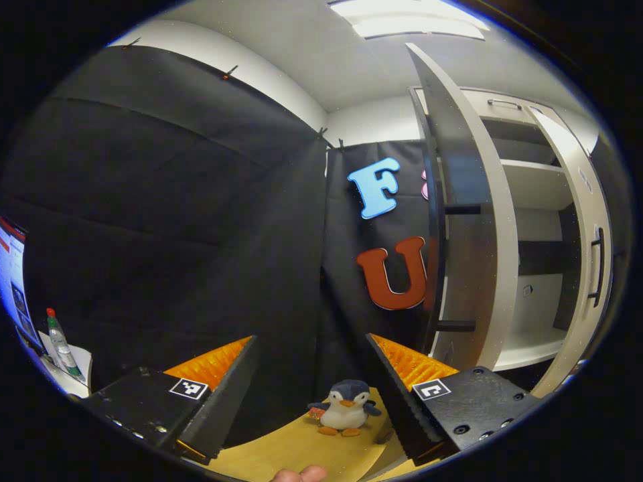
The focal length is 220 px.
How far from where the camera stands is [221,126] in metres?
0.534

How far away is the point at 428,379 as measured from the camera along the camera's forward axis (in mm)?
77

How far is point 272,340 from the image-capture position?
2.306 feet

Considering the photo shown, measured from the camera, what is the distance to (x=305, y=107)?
152.5 cm

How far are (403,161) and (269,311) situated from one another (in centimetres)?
95.9

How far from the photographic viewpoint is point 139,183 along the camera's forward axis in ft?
1.174

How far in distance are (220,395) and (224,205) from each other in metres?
0.616

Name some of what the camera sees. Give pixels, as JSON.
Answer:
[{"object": "monitor", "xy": [9, 268]}, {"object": "cabinet shelves", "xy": [532, 184]}, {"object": "toy penguin", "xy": [346, 408]}]

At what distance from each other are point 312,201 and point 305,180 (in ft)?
0.379

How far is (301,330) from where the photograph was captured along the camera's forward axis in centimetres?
83.8

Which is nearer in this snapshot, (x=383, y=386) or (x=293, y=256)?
(x=383, y=386)

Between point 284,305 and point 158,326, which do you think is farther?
point 284,305

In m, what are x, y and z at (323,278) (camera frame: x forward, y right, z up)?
(0.955, 0.011, -0.191)

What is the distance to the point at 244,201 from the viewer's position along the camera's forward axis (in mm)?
650

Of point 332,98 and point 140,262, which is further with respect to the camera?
point 332,98

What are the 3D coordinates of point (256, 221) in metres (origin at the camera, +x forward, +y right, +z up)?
(0.694, -0.217, 0.076)

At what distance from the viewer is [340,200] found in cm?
103.4

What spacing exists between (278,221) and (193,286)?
0.406 metres
